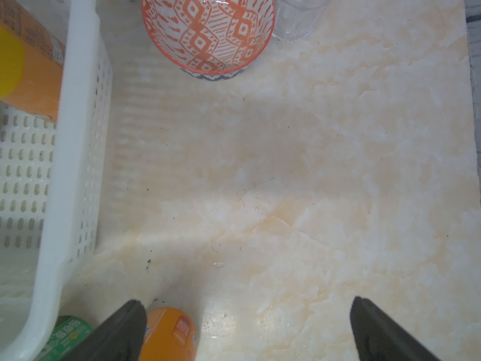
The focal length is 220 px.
Q: What two moves in the plane perpendicular to the gripper's axis would put the TCP in line with the red-patterned bowl at (209, 13), in cm?
A: left 4.5 centimeters; up 12.9 centimeters
Q: What two moves in the plane perpendicular to the gripper's axis would put the TCP in line with the orange can at (170, 338), in cm?
A: left 6.5 centimeters; down 10.1 centimeters
Q: Is the white perforated basket at (21, 193) to your left, gripper-wise? True or false?
A: true
Q: distance from camera to the white perforated basket at (21, 193), in cm?
A: 21.1 centimeters
